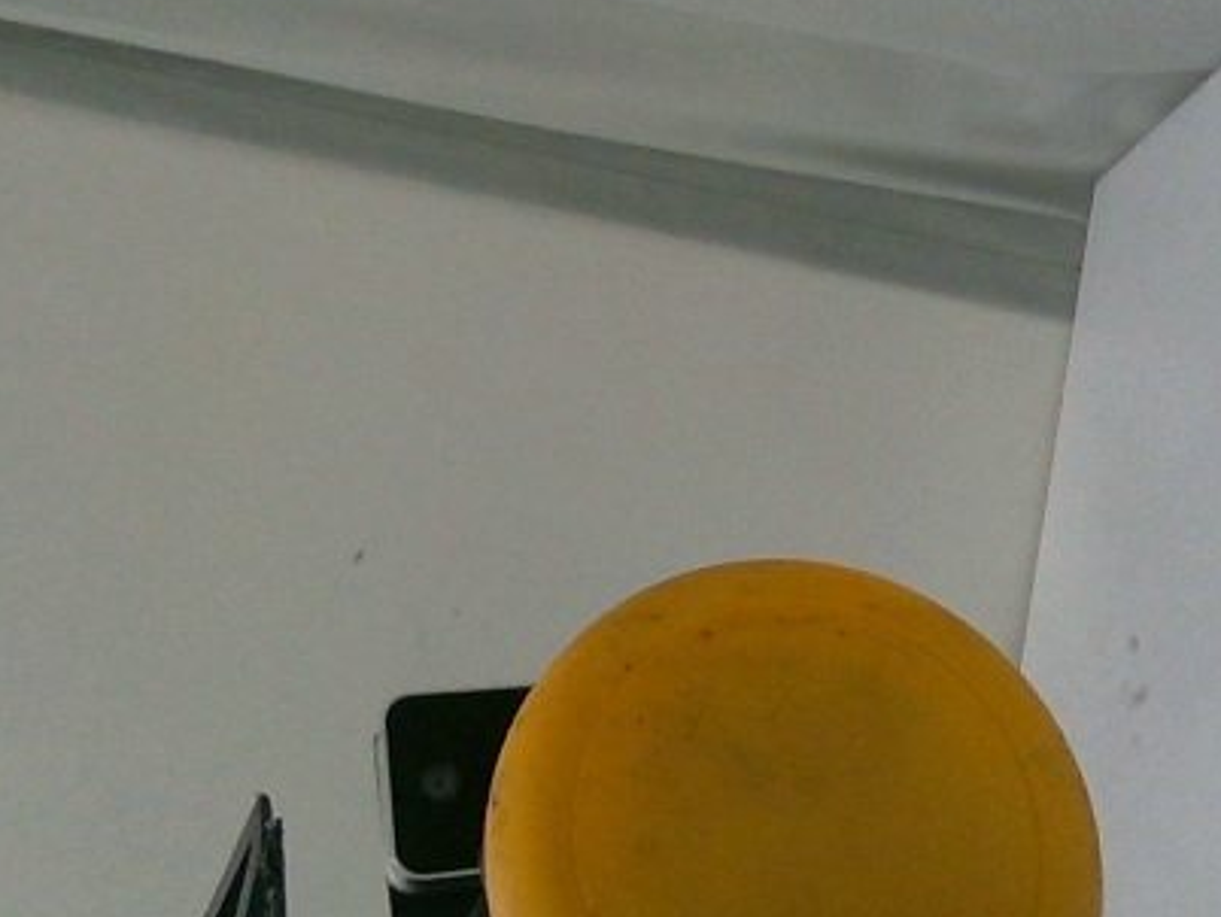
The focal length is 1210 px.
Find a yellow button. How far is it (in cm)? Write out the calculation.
Location: (794, 860)
Opposite edges: (487, 871), (1097, 871)
Apparent size = 1097 − 487 = 610 px
Physical size ≈ 3.5 cm
Distance from the camera = focal length × physical size / apparent size = 1210 × 3.5 / 610 = 6.9 cm
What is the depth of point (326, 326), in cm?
77.3
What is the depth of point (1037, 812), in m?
0.070
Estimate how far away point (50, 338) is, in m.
0.767
